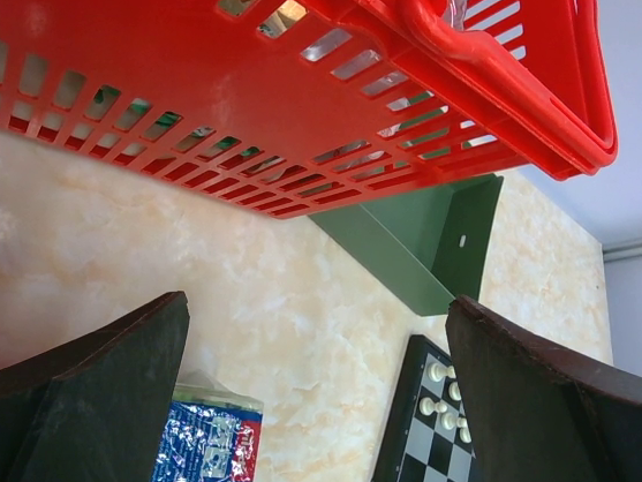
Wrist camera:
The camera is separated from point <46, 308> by 258 millimeters.
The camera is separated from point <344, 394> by 386 millimeters.
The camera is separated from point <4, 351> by 240 millimeters.
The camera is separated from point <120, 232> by 296 millimeters.
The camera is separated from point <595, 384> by 76 millimeters.
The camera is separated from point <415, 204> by 511 millimeters.
